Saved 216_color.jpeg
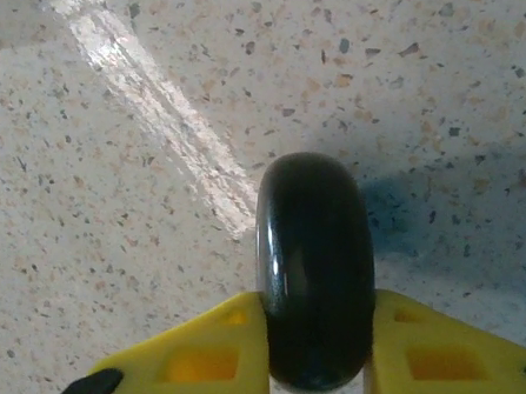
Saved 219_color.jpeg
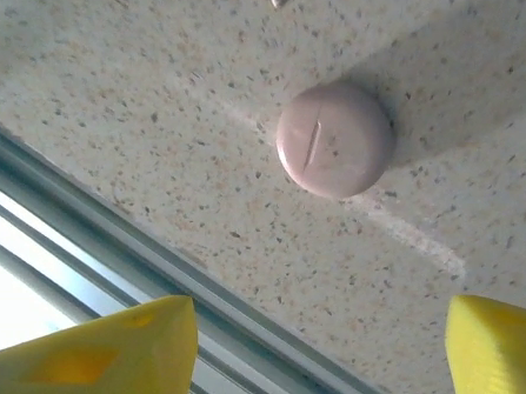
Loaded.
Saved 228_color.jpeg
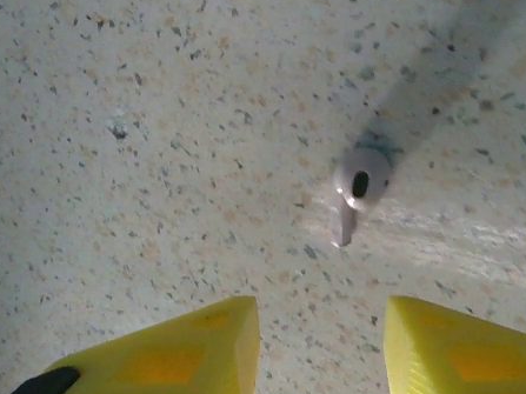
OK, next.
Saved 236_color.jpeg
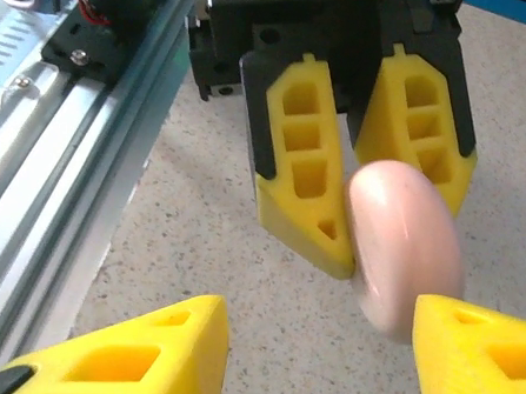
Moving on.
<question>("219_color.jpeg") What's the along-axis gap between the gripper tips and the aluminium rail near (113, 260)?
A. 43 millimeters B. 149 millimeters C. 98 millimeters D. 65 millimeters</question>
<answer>B</answer>
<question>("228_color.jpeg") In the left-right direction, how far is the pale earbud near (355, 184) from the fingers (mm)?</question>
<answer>Right by 9 millimeters.</answer>
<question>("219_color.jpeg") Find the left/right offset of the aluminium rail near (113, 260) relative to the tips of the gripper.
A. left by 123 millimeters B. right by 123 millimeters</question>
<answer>A</answer>
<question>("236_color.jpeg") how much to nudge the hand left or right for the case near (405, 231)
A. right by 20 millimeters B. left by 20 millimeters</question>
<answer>A</answer>
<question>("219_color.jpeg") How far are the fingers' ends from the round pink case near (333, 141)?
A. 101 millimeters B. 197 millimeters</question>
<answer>A</answer>
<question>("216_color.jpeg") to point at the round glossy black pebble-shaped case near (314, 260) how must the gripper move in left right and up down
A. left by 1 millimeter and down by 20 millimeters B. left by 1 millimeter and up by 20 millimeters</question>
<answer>B</answer>
